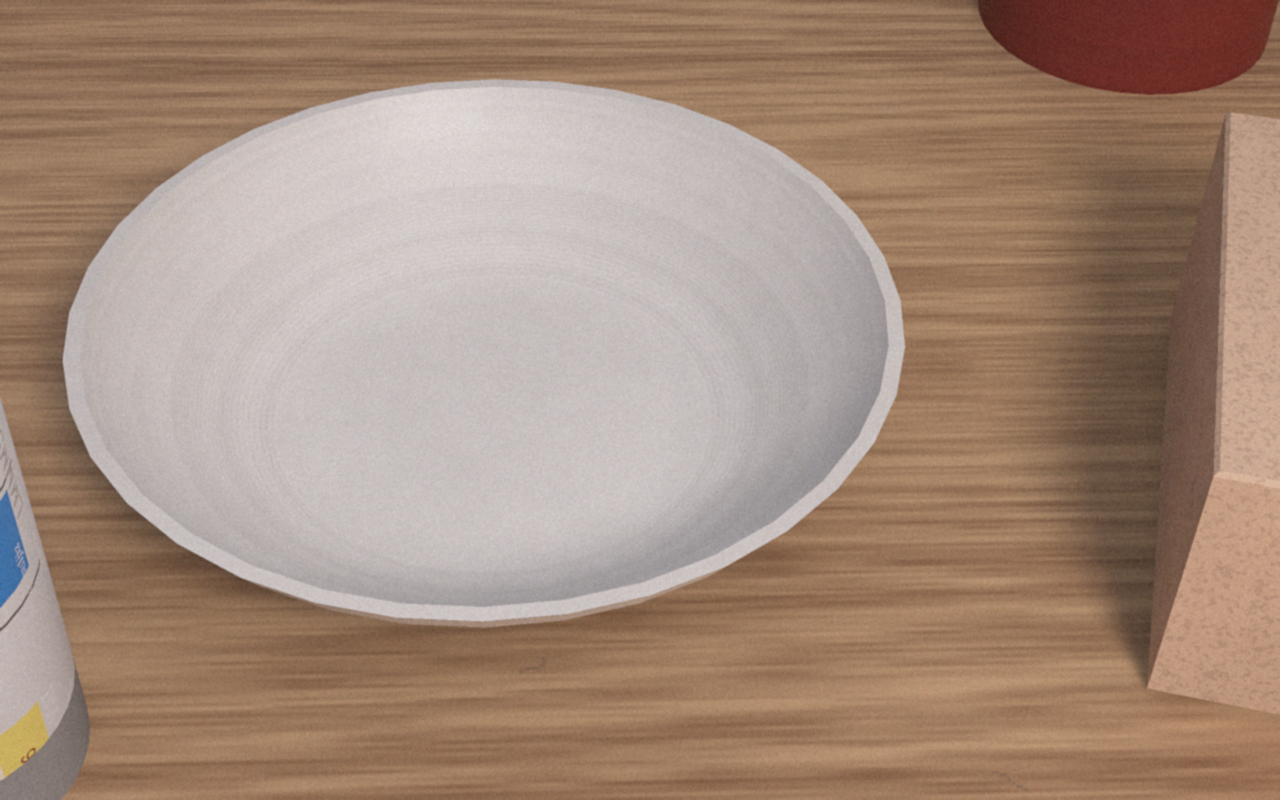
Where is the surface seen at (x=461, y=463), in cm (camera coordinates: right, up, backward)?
(-3.5, -1.2, -36.6)

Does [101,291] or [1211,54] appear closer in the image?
[101,291]

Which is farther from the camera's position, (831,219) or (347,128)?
(347,128)

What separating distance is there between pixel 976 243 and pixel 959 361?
0.137ft

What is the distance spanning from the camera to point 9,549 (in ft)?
0.91

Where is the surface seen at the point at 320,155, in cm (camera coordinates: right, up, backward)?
(-6.9, 5.3, -40.6)

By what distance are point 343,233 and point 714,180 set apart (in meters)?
0.08

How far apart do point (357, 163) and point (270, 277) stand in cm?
3.4

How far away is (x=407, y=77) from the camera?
0.47 metres

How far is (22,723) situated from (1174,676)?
19.2cm

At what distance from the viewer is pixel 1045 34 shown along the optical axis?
1.558 feet

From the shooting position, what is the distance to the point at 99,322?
0.36 meters

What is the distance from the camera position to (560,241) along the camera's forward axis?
1.351ft

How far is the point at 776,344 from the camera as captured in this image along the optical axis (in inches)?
15.03

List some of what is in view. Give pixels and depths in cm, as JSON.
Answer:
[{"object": "bowl", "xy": [484, 351], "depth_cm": 39.1}]

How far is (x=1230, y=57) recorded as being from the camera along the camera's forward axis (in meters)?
0.47

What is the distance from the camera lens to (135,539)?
0.35 metres

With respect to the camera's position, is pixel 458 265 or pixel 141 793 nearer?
pixel 141 793
